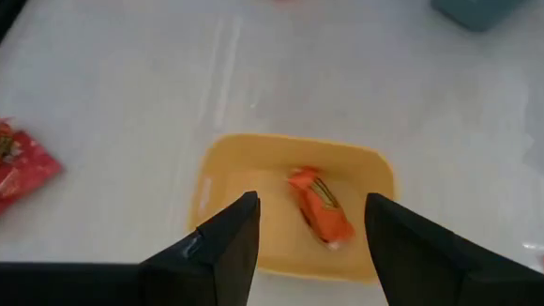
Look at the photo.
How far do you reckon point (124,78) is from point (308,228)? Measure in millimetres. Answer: 265
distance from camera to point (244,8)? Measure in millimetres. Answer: 396
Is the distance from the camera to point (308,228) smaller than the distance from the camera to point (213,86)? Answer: Yep.
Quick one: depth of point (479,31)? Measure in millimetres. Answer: 376
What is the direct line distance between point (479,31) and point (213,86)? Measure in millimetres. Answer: 338
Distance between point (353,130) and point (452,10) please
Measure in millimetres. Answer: 217
